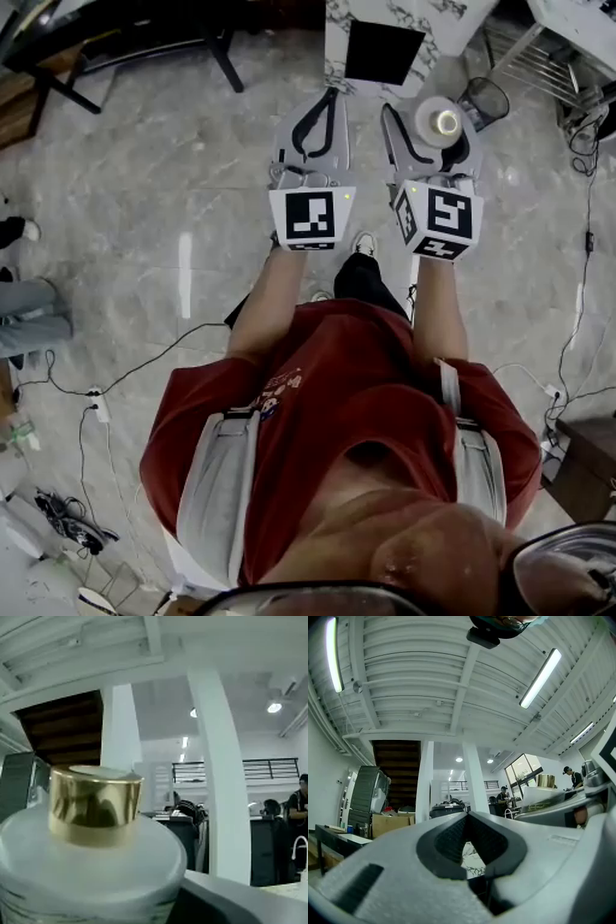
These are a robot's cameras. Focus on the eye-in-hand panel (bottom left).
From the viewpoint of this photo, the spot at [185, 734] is 6.8 meters away.
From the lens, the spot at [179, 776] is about 6.5 meters away.
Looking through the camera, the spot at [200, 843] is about 1.8 meters away.
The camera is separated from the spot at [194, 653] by 1.6 meters.
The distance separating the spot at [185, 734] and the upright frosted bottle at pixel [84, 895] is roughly 6.9 meters.
